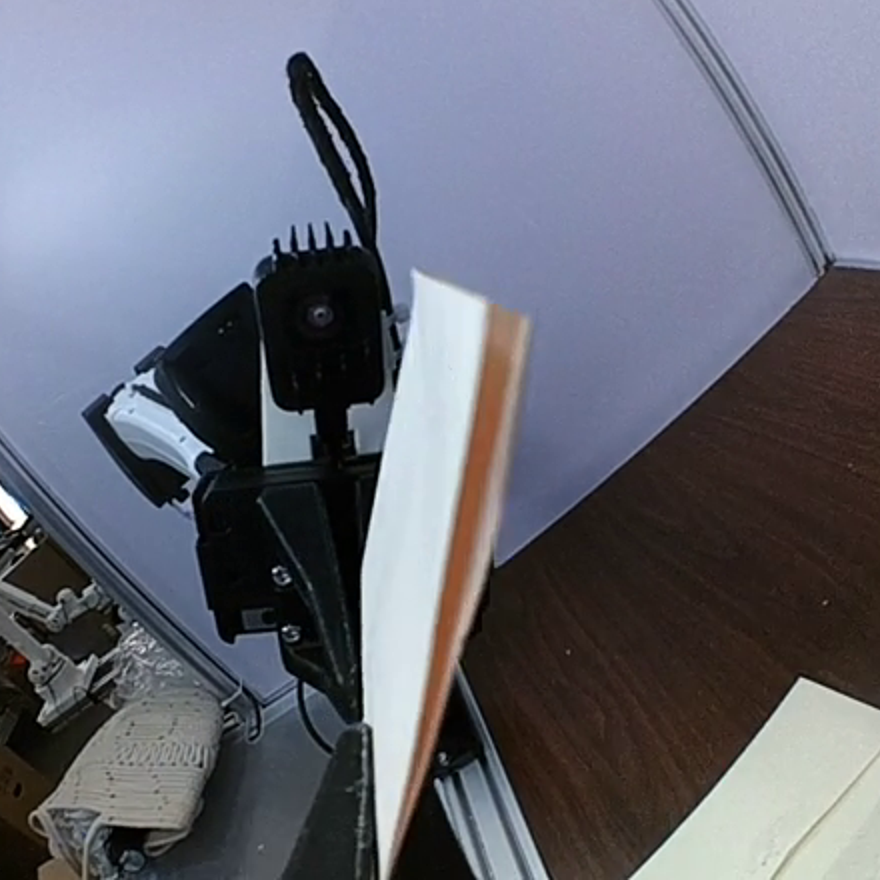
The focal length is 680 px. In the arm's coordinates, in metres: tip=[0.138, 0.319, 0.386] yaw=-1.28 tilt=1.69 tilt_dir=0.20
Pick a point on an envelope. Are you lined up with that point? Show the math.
Envelope: pixel (815, 801)
Going straight down, the gripper lands: below the image
Offset right in the image ≈ 0.069 m
Offset up in the image ≈ 0.158 m
Image right, in the arm's axes = (cos(yaw), sin(yaw)) = (cos(-1.28), sin(-1.28)) = (0.287, -0.958)
Image up, in the arm's axes = (-sin(yaw), cos(yaw)) = (0.958, 0.287)
Move = offset right × image right + offset up × image up = 0.069 × (0.287, -0.958) + 0.158 × (0.958, 0.287) = (0.171, -0.021) m
Target = tip + move = (0.138, 0.319) + (0.171, -0.021) = (0.309, 0.298) m
Distance to move = √(0.171² + (-0.021)²) = 0.172 m
Lined up (within 0.02 m)? 0.172 ≥ 0.02, so no
